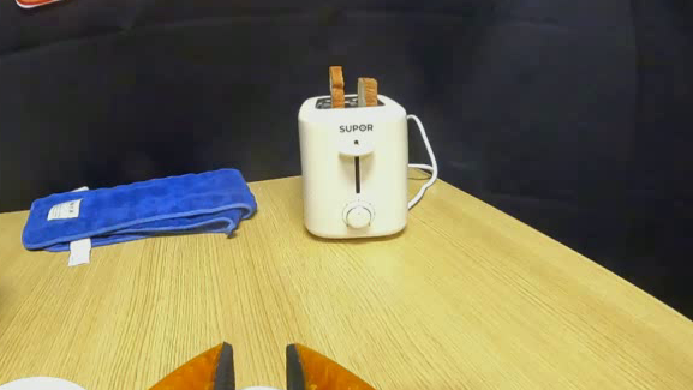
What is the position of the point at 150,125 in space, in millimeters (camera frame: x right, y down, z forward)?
(-313, -130, 553)

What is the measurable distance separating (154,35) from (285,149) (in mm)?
309

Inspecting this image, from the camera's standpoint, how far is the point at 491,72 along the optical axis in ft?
2.162

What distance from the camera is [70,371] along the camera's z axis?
0.200 meters

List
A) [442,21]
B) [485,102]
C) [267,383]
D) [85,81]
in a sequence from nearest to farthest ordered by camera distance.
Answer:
[267,383] → [85,81] → [442,21] → [485,102]

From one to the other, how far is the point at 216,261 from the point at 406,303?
0.213m

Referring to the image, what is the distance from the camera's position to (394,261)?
390mm

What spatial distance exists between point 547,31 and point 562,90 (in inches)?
4.92

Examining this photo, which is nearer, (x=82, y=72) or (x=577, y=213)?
(x=82, y=72)

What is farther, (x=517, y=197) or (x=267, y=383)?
(x=517, y=197)

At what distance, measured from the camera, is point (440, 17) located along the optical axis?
605 mm

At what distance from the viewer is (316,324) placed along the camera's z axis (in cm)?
29.1

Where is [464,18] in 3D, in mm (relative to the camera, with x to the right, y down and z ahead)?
(236, -355, 615)

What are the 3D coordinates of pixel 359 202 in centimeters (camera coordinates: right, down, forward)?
(1.5, 0.9, 41.8)

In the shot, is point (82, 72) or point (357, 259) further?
point (82, 72)

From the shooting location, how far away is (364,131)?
39.4 centimetres

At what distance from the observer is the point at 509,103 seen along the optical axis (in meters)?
0.666

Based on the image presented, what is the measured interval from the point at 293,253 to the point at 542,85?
22.37 inches

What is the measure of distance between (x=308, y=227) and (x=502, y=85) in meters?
0.488

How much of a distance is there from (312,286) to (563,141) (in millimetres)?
577

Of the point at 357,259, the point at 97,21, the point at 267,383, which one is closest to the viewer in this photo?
the point at 267,383

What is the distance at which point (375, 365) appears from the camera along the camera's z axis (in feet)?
0.788

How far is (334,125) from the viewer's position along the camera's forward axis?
0.394 m
